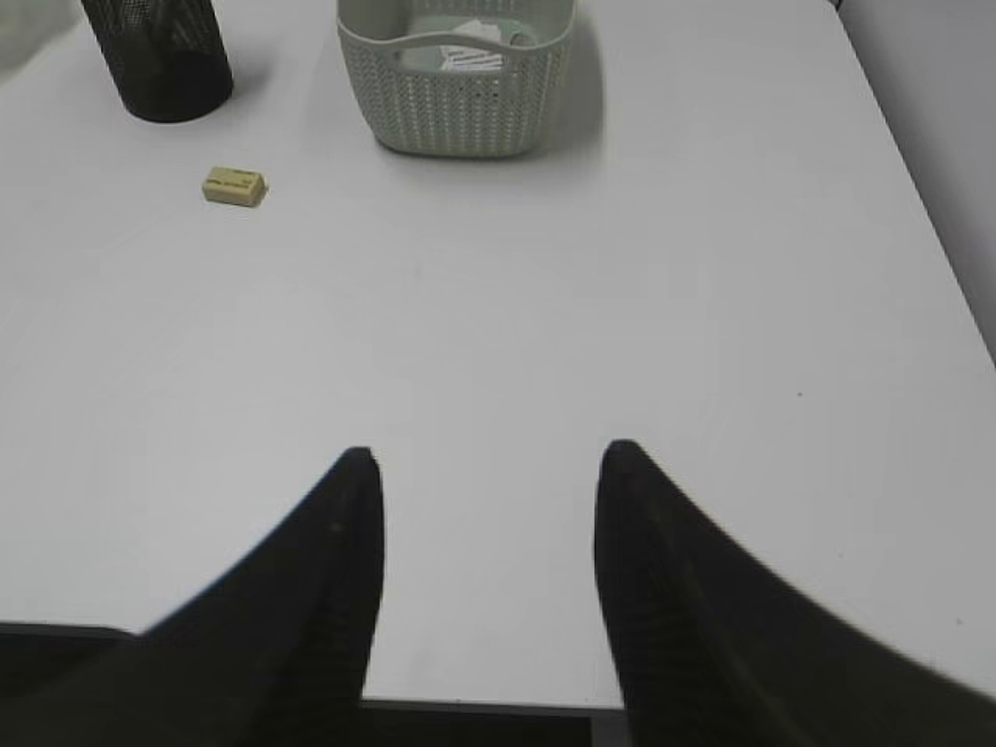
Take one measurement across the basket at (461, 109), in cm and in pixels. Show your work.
Physical size ≈ 13.7 cm
Opposite edges: (349, 79), (565, 79)
Size in pixels = 565 − 349 = 216 px
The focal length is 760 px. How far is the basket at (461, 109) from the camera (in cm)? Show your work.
Depth = focal length × physical size ÷ size in pixels = 760 × 13.7 ÷ 216 = 48.2 cm
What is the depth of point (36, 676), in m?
0.32
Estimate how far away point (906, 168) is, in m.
0.53
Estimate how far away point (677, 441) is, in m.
0.40
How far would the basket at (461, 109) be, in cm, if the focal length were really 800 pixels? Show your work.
Depth = focal length × physical size ÷ size in pixels = 800 × 13.7 ÷ 216 = 50.7 cm
